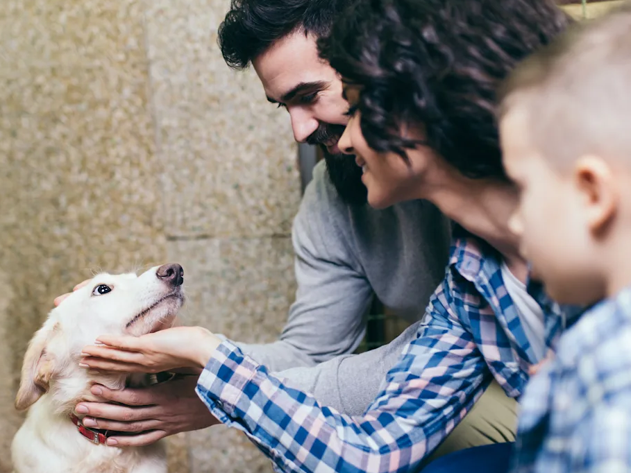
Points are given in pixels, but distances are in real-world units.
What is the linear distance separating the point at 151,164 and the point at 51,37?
503 millimetres

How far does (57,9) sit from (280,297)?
109cm

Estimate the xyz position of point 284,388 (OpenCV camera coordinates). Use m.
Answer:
(-0.05, 0.22, 1.32)

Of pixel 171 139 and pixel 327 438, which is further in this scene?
pixel 171 139

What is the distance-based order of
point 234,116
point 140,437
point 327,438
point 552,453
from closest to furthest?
1. point 552,453
2. point 327,438
3. point 140,437
4. point 234,116

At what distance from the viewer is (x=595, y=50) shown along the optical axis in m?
0.89

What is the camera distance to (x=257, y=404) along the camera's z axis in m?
1.29

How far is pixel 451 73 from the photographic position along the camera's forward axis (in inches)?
47.8

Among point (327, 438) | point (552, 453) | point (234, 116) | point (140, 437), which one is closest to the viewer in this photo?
point (552, 453)

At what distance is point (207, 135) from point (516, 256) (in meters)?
1.32

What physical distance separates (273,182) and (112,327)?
901 mm

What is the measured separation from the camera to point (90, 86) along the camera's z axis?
2.64 meters

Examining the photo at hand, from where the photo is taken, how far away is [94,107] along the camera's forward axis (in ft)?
8.67

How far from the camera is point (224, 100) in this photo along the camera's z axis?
2.50 metres

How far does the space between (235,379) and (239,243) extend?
125 centimetres

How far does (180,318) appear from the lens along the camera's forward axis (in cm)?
253

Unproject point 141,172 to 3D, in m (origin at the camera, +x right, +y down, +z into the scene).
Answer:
(-0.51, -0.19, 2.62)

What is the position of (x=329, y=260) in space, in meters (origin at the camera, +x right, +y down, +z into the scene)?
(0.03, 0.05, 2.01)

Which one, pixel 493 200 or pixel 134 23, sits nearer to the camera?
pixel 493 200

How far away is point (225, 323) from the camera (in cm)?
254

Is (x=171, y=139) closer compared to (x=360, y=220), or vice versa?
(x=360, y=220)

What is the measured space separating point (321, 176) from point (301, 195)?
411 mm

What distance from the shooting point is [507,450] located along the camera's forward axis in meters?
1.59
